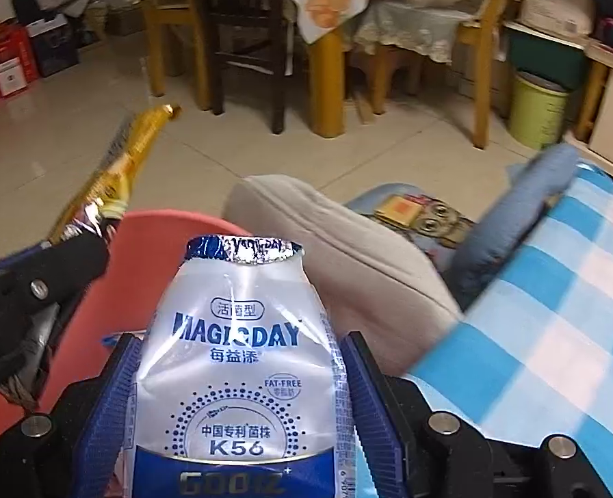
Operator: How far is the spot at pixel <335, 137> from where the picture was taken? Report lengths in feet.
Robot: 4.5
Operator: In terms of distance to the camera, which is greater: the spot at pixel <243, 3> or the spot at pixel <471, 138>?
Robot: spot at pixel <471, 138>
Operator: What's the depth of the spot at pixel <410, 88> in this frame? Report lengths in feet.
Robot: 5.4
